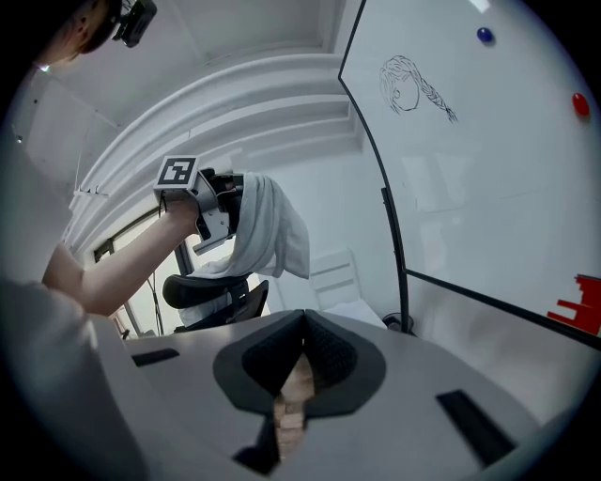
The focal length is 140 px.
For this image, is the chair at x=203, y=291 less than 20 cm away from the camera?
no

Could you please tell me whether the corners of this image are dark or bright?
The corners are dark, as the round fisheye view fades to black there.

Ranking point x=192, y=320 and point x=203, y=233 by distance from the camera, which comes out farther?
point x=192, y=320

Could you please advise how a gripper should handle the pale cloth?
Pinch a fold of the cloth firmly and lift it slowly so that it doesn't snag on the chair.

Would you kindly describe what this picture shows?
A fisheye view of a white room shows a person's arm with a gripper device holding a pale cloth over a dark chair, next to a whiteboard with a drawing of a braided head on it, with black gripper jaws in the foreground.

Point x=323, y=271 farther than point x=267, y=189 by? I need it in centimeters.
about 77.9 cm

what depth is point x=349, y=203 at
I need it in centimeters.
about 100.7 cm

